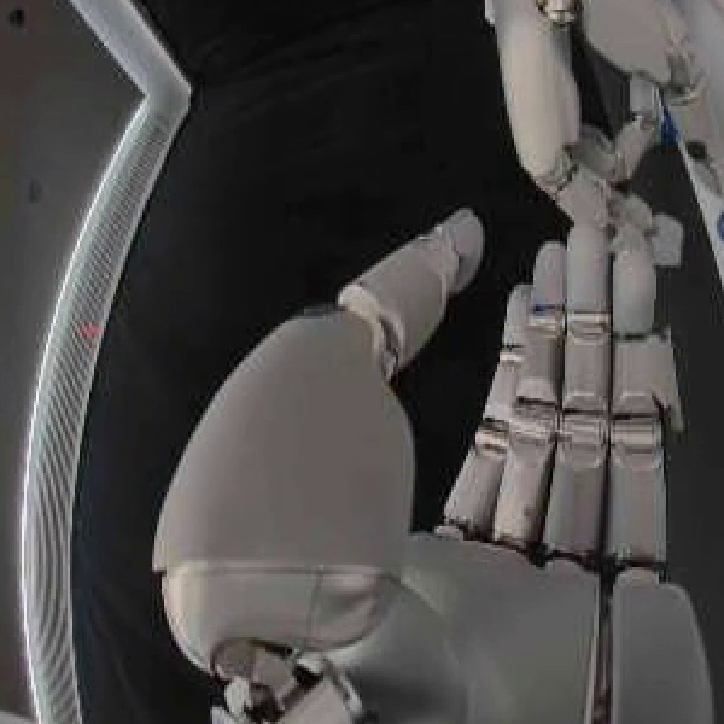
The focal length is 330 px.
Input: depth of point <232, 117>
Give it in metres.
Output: 1.202 meters
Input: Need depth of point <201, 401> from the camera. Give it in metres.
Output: 0.809 meters
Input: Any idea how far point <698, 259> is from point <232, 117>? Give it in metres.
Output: 1.524 meters
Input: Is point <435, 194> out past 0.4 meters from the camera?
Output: yes
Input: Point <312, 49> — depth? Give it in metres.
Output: 1.130 meters
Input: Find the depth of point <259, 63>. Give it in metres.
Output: 1.284 meters
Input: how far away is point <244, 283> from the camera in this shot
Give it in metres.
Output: 0.861 meters
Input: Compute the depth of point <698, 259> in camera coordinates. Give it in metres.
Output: 0.182 meters
